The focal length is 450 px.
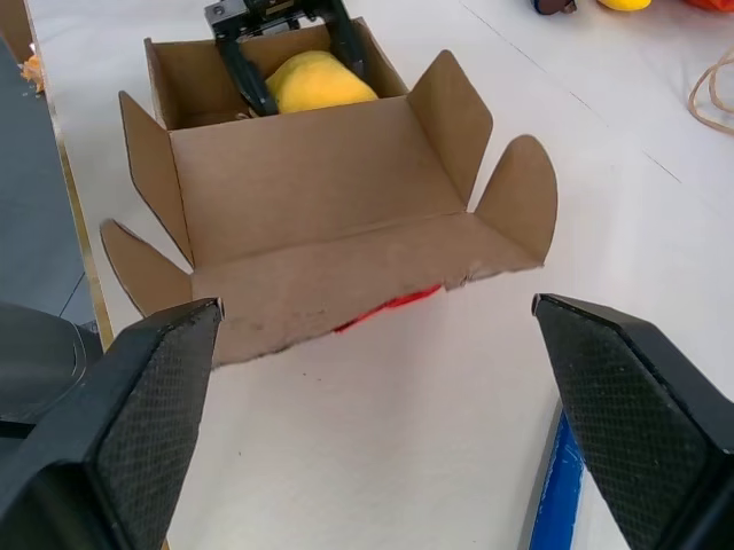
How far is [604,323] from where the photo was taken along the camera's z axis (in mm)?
77

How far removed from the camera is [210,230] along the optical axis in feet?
0.733

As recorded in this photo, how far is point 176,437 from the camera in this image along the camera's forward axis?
0.075 meters

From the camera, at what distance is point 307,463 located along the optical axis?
0.681ft

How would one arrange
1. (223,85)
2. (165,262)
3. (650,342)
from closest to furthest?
(650,342) → (165,262) → (223,85)

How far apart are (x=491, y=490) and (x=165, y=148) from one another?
0.749ft

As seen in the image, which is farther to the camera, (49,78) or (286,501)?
(49,78)

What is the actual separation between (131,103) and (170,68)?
0.094 metres

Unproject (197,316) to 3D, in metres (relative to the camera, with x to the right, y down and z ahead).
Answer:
(-0.032, 0.009, 0.088)

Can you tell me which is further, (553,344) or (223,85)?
(223,85)

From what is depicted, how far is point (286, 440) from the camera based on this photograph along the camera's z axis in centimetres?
21.3

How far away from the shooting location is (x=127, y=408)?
60mm

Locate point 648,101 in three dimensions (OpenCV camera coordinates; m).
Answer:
(0.253, -0.151, 0.395)

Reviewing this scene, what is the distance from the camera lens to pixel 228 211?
22.9cm

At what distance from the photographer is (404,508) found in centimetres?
20.0

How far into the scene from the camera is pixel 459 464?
212 millimetres

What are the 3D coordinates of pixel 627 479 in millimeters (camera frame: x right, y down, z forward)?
(42, 32, 70)

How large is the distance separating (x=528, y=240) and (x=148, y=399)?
0.596ft

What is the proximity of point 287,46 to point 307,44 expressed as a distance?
1.4cm

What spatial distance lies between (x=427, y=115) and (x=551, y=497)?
20.3 cm

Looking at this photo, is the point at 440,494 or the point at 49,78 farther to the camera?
the point at 49,78

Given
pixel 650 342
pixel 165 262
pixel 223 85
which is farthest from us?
pixel 223 85

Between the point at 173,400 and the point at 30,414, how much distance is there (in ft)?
1.301
